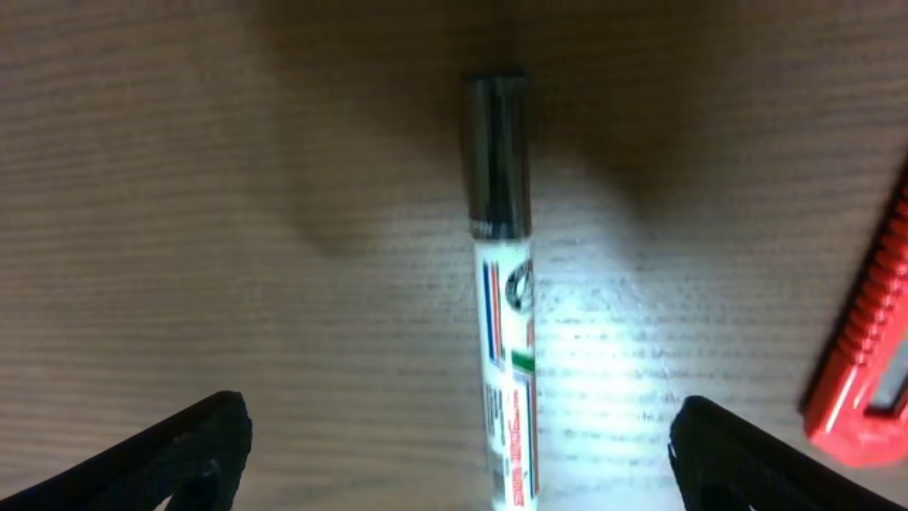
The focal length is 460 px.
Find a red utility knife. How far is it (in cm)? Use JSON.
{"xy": [866, 371], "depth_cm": 11.4}
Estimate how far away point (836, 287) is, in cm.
11.5
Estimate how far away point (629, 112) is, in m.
0.11
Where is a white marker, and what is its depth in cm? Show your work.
Location: (505, 354)
Endpoints: (477, 293), (533, 291)
Size in pixels = √((533 - 477)² + (293 - 291)²) = 56 px
Actual size ≈ 1.3 cm
Depth = focal length · actual size / size in pixels = 460 · 1.3 / 56 = 10.7 cm
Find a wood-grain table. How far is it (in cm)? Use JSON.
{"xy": [213, 213], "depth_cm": 13.0}
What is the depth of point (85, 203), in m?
0.14
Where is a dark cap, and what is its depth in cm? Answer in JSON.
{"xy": [495, 149], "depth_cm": 10.2}
